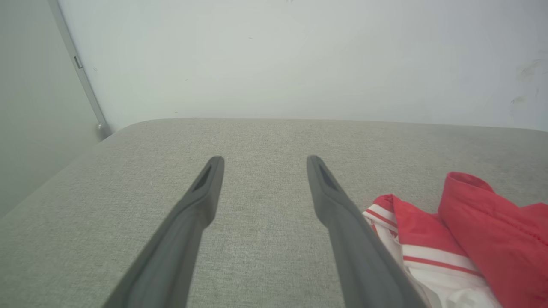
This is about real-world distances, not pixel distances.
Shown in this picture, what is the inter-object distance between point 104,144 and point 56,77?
1.329 ft

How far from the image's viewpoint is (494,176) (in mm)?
296

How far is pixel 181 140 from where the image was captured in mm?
394

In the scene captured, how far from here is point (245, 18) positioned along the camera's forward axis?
563 millimetres

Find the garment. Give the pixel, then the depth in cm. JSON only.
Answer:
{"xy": [462, 239], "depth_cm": 17.9}

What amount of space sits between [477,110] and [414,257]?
746 mm

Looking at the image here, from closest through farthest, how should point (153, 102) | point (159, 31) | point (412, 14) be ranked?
point (412, 14), point (159, 31), point (153, 102)

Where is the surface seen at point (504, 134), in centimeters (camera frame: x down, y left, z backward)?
(-2.8, -50.3, -43.3)

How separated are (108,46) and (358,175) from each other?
31.18 inches

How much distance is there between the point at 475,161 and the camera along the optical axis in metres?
0.329

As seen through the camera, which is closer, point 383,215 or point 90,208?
point 383,215

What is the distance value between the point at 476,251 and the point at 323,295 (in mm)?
134

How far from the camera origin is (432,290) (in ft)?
0.567

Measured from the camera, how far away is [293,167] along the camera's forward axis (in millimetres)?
315

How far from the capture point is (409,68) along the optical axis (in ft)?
1.973

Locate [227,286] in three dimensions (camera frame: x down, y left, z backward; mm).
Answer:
(124, 42, -182)

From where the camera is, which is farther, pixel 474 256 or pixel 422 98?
pixel 422 98

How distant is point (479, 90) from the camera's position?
62.0cm
